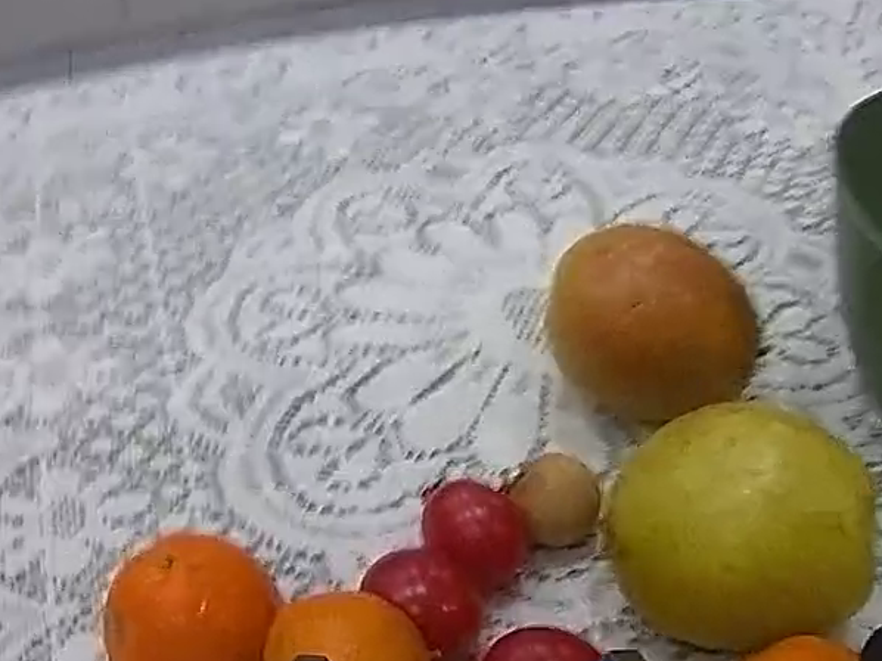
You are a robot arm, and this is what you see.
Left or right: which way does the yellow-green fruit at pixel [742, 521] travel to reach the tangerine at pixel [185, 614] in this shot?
left

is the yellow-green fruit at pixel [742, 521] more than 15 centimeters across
no

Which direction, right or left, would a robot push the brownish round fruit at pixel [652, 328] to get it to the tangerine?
left

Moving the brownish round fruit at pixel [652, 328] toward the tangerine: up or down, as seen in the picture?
down

